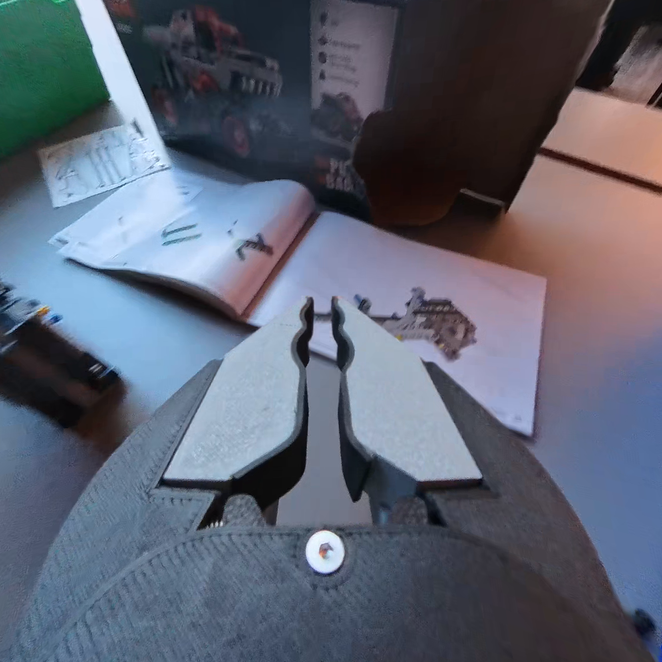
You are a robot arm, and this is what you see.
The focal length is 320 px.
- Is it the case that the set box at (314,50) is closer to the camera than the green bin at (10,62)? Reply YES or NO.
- YES
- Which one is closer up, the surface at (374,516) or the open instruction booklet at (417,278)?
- the surface at (374,516)
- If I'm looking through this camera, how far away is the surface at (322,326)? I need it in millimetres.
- about 222 millimetres
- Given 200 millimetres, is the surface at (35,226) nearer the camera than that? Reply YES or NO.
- NO
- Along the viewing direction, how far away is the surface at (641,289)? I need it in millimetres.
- about 245 millimetres
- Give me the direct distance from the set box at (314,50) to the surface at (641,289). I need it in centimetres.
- about 28.5 centimetres
